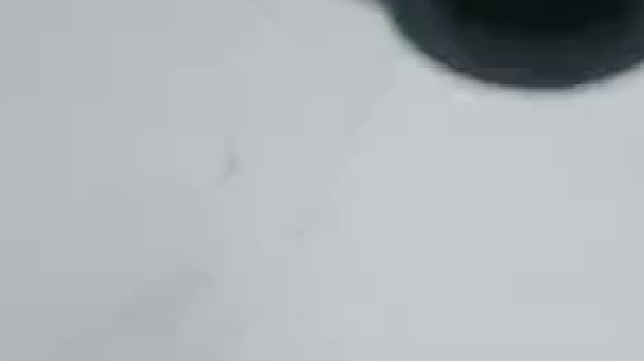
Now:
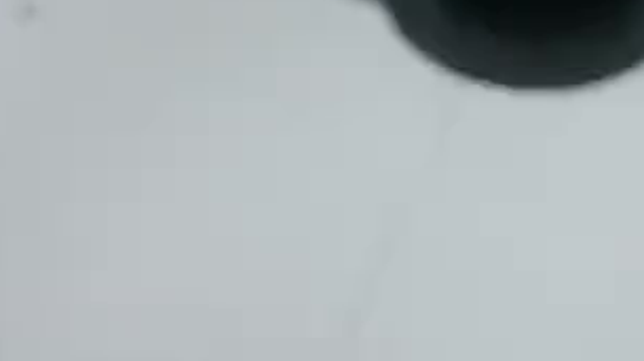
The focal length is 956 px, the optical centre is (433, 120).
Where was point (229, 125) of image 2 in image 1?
[115, 200]
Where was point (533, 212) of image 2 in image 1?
[482, 322]
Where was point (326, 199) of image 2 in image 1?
[235, 285]
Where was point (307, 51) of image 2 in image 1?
[205, 130]
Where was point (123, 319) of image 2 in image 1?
out of view
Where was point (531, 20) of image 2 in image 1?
moved
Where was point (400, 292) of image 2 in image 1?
out of view
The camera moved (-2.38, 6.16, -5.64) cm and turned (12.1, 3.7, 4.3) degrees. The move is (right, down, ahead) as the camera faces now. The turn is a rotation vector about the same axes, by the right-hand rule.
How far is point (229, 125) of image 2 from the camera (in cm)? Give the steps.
In image 1: (115, 200)
Lens distortion: small
Corrected for the turn = (115, 200) rotated by (-12.1, -3.7, -4.3) degrees = (44, 443)
Shift in y = 443 - 125 = 318 px
Pixels from centre = 443 - 120 = 323 px
Depth = (focal length · move down - pixels from centre · move ahead) / shift = (956 · 6.16 - 323 · (-5.64)) / 318 = (5888.96 - (-1821.72)) / 318 = 7710.68 / 318 = 24.2 cm
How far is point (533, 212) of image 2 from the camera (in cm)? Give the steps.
In image 1: (482, 322)
Lens distortion: small
Corrected for the turn = (482, 322) rotated by (-12.1, -3.7, -4.3) degrees = (445, 543)
Shift in y = 543 - 212 = 331 px
Pixels from centre = 543 - 120 = 423 px
Depth = (focal length · move down - pixels from centre · move ahead) / shift = (956 · 6.16 - 423 · (-5.64)) / 331 = (5888.96 - (-2385.72)) / 331 = 8274.68 / 331 = 25.0 cm
